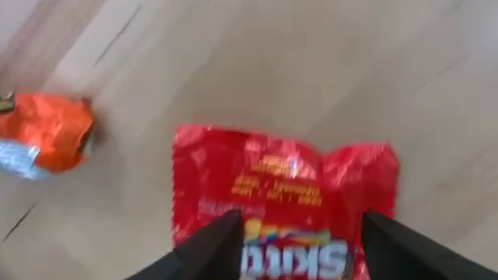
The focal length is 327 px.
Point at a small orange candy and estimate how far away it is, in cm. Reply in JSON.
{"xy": [28, 137], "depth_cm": 12.2}
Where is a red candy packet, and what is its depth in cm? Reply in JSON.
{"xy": [285, 182], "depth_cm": 11.3}
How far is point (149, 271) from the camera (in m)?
0.065
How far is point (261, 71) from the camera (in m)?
0.116
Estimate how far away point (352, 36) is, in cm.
10.9
